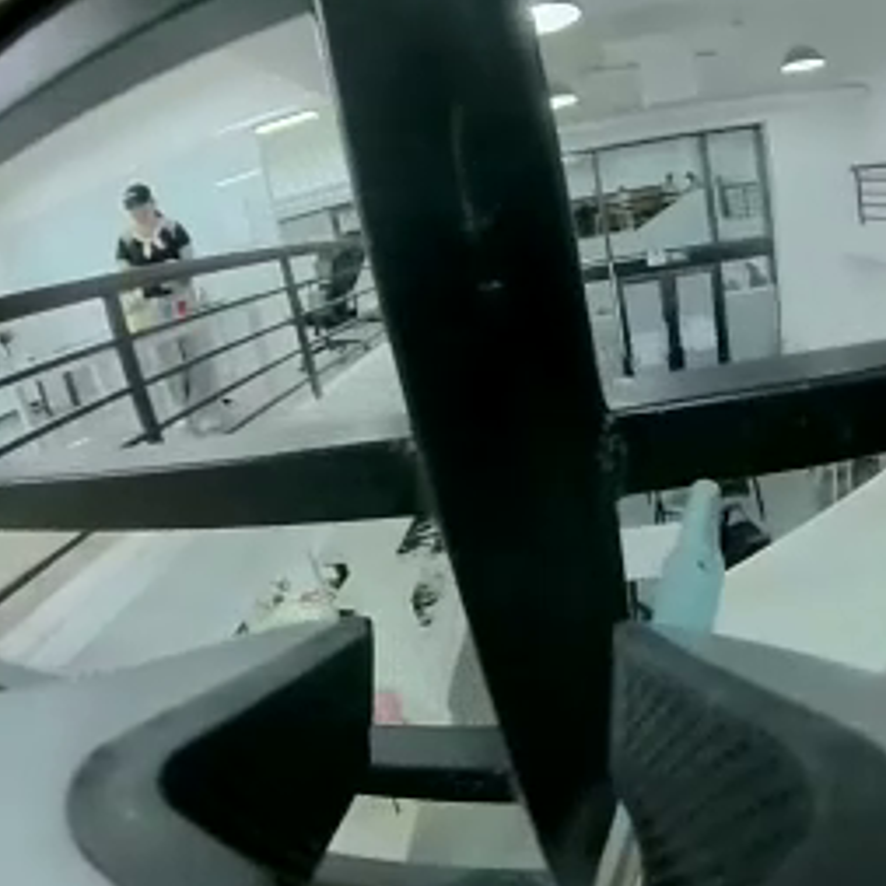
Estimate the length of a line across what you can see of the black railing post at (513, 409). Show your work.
Real size ≈ 5.7 cm
Edge pixels: (416, 429), (601, 392)
Size in the image = √((601 − 416)² + (429 − 392)²) = 189 px
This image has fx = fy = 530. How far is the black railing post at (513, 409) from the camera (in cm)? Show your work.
Distance = focal length × real size / size in the image = 530 × 5.7 / 189 = 16.0 cm
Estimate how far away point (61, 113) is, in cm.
16.7
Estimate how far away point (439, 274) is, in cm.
14.8
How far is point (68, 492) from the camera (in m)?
0.208
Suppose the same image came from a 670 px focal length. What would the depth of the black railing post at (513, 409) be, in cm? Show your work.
Distance = focal length × real size / size in the image = 670 × 5.7 / 189 = 20.2 cm
